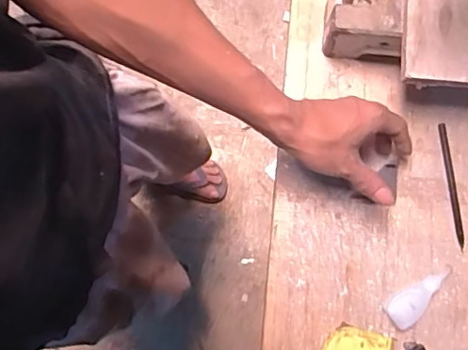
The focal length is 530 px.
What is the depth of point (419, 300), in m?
0.555
